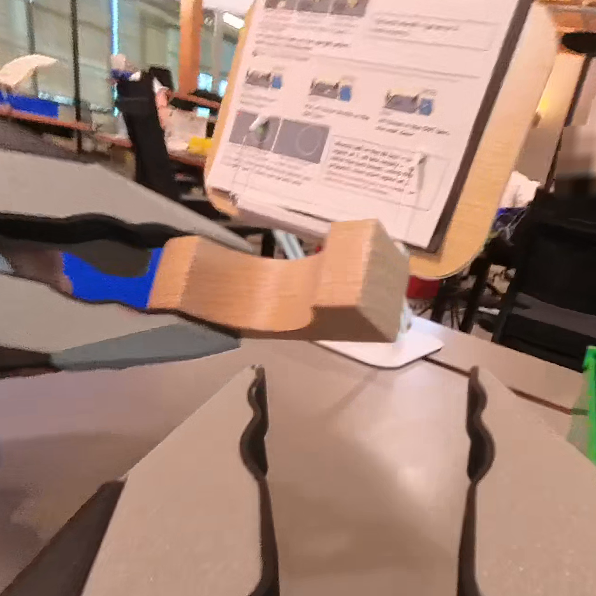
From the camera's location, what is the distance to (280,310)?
7.59 inches

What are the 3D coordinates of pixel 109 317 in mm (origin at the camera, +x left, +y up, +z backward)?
(64, -10, -195)

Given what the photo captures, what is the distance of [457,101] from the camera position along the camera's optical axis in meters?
0.49

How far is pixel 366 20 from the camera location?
0.56 meters

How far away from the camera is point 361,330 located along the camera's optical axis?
6.60 inches

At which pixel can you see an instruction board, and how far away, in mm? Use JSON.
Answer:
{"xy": [406, 6], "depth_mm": 537}

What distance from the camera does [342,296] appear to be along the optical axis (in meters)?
0.16

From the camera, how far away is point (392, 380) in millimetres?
508

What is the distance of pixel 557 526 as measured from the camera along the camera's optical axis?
7.1cm

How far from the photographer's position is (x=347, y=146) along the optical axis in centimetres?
54.6
